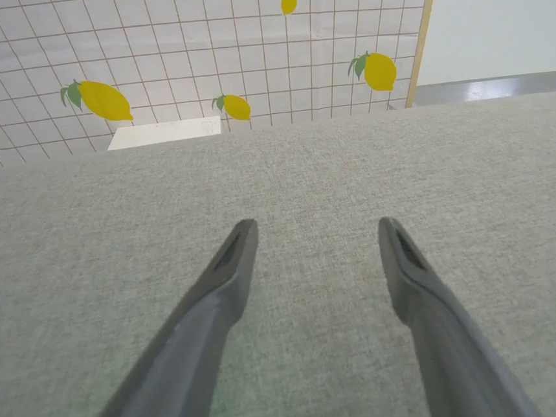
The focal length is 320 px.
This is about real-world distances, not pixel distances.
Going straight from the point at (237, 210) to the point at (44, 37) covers 25.3 inches.
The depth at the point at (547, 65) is 38.4 inches.
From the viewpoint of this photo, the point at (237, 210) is 6.9 inches away.
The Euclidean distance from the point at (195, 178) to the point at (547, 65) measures 52.1 inches.
